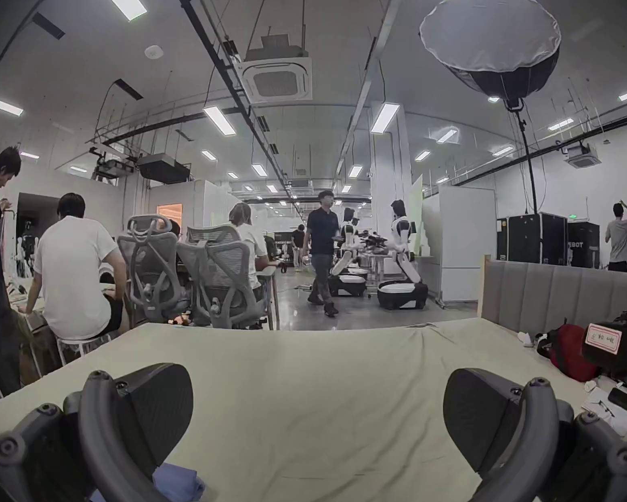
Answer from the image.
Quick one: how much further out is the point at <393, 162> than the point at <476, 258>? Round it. 3.0 m more distance.
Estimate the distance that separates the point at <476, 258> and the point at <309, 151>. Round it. Looks like 6.9 m.
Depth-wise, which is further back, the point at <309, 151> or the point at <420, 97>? The point at <309, 151> is further.
